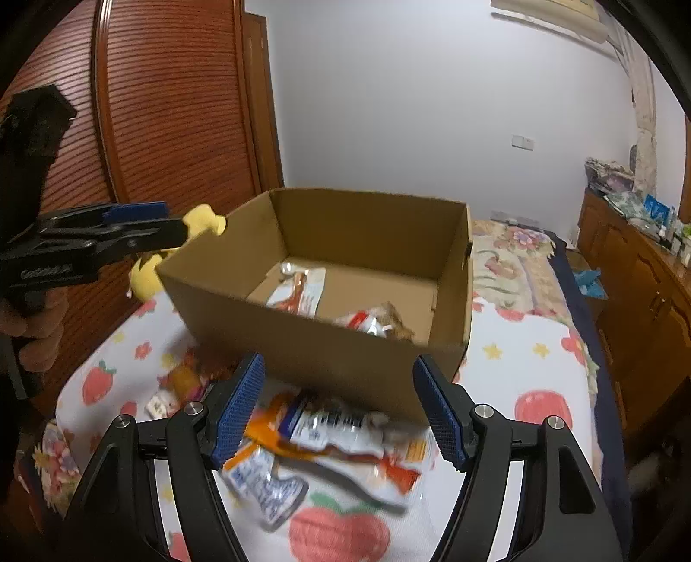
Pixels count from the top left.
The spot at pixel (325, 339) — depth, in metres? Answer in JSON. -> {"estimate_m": 0.176}
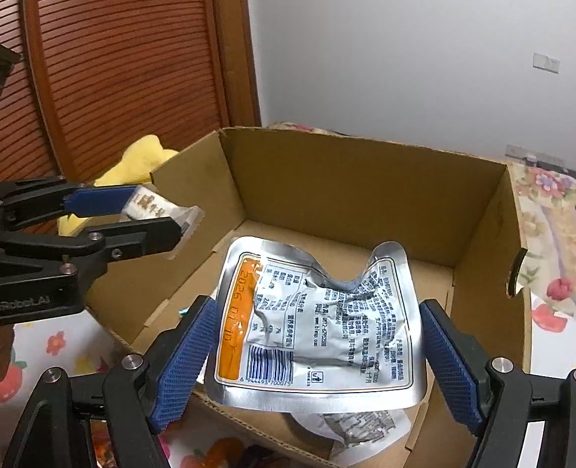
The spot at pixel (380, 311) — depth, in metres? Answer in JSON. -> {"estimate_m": 0.105}
